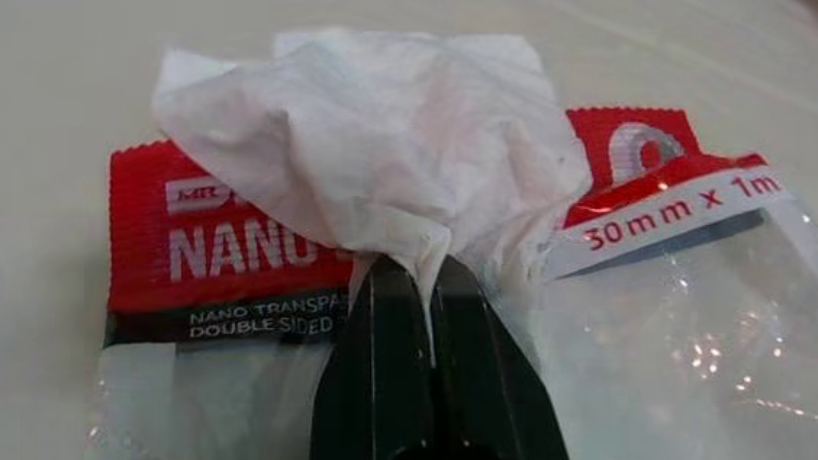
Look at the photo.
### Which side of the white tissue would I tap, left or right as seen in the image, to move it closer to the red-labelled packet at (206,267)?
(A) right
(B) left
(A)

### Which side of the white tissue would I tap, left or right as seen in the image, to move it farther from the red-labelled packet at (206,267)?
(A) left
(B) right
(A)

